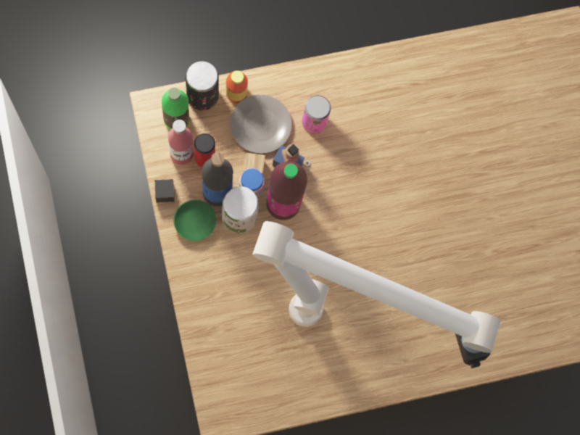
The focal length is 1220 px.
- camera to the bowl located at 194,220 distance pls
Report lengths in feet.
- 10.1 feet
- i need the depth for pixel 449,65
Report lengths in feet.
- 10.6 feet
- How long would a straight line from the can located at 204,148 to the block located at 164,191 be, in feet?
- 0.5 feet
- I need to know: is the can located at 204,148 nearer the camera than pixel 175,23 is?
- yes
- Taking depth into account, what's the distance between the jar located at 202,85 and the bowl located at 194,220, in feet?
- 1.1 feet
